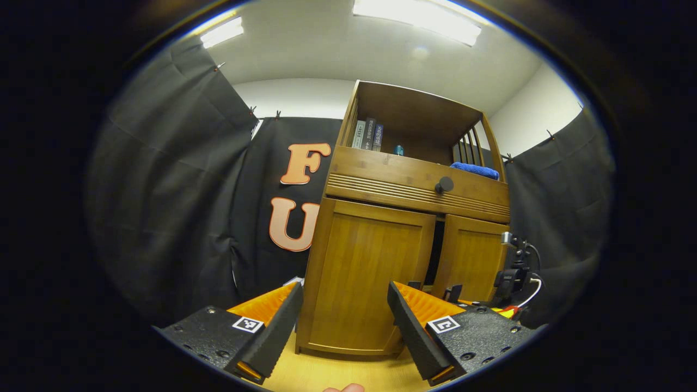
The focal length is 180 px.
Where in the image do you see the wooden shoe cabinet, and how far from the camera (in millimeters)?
(414, 163), 429 millimeters

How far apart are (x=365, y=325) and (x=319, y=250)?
0.843 feet

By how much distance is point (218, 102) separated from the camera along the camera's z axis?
65.8 centimetres

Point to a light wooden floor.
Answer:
[326, 375]

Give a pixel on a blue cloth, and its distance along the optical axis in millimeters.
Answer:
[476,170], 440 millimeters

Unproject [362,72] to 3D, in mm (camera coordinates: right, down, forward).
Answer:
(219, -2055, 1873)

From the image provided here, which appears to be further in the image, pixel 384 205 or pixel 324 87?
pixel 324 87

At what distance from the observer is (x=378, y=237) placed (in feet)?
1.248

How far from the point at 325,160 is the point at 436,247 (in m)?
0.813

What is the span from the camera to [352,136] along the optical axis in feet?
2.142

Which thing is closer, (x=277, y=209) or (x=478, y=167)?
(x=478, y=167)

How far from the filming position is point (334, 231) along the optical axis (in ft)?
1.259

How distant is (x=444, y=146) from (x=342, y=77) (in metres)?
2.196

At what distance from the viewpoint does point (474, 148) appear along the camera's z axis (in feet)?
2.091

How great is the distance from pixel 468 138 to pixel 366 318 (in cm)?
98.8

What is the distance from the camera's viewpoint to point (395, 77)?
1813 millimetres

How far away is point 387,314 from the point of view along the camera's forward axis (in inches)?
12.98

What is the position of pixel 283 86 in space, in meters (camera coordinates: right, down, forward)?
(-0.970, -1.940, 2.010)

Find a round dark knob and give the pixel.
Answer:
(444, 185)

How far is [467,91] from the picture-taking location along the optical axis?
1.580 m
